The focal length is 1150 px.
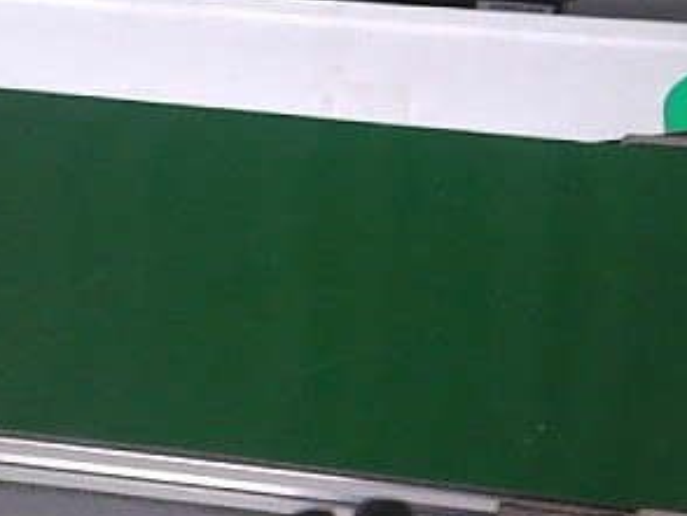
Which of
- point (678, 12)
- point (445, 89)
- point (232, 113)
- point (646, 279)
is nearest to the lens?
point (646, 279)

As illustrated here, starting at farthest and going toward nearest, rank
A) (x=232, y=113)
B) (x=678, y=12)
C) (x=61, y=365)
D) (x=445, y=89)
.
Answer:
(x=678, y=12) > (x=445, y=89) > (x=232, y=113) > (x=61, y=365)

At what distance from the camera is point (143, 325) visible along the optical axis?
33.5cm

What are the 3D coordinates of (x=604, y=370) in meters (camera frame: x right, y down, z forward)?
(0.073, 0.031, 0.322)

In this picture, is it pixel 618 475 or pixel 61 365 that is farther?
pixel 61 365

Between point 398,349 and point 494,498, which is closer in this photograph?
point 494,498

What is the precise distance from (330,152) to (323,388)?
0.102m

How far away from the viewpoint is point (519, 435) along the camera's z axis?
306 mm

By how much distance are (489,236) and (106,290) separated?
0.391 feet

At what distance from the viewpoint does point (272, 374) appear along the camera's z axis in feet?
1.055

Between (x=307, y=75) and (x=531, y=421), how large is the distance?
271mm

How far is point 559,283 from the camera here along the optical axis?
347 millimetres

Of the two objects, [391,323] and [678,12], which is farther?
[678,12]

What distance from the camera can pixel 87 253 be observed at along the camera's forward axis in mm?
356

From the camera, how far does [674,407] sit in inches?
12.27

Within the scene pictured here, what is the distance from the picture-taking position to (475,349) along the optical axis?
0.328 metres

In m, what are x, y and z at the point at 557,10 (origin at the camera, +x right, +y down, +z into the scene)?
(0.107, -0.123, 0.577)

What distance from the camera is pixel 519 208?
37.1 cm

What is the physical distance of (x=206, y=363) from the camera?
32.5cm

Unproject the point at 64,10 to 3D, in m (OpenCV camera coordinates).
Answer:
(-0.139, -0.123, 0.577)

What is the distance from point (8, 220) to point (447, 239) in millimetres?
139

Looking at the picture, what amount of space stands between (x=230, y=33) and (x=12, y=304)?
25.6 centimetres

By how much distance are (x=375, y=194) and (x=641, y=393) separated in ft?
0.360
